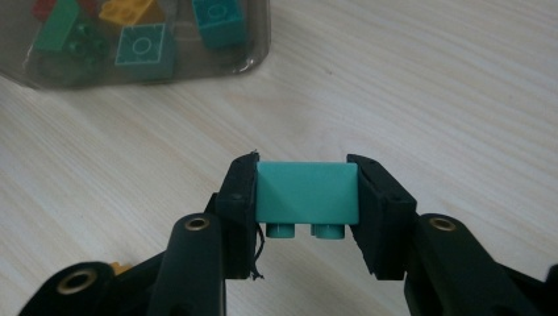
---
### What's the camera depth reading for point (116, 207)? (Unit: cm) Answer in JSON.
{"value_cm": 18.3}

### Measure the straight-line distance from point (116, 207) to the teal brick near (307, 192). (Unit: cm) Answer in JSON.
{"value_cm": 15.0}

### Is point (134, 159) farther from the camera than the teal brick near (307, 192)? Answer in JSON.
{"value": true}

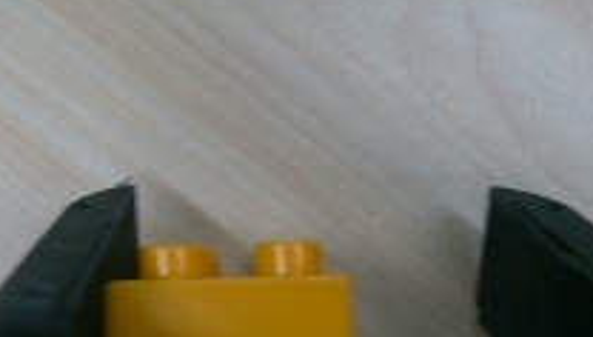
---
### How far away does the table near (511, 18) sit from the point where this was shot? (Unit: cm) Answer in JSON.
{"value_cm": 11.9}

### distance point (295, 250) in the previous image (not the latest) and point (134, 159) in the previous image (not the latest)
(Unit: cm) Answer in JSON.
{"value_cm": 12.3}

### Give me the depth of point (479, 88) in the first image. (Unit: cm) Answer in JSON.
{"value_cm": 19.4}

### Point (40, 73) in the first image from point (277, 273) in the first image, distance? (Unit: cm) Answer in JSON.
{"value_cm": 20.5}

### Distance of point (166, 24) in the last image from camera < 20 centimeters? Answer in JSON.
{"value": true}

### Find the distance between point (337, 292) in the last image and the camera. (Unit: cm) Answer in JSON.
{"value_cm": 7.5}

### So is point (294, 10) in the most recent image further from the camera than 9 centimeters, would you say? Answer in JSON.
{"value": true}

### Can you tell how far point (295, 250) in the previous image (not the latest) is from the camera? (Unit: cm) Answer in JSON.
{"value_cm": 16.5}

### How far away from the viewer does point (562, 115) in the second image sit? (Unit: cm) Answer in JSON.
{"value_cm": 11.6}

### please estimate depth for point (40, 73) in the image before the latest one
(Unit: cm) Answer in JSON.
{"value_cm": 19.3}

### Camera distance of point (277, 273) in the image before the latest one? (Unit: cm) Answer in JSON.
{"value_cm": 16.1}

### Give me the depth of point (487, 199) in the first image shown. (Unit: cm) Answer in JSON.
{"value_cm": 16.7}

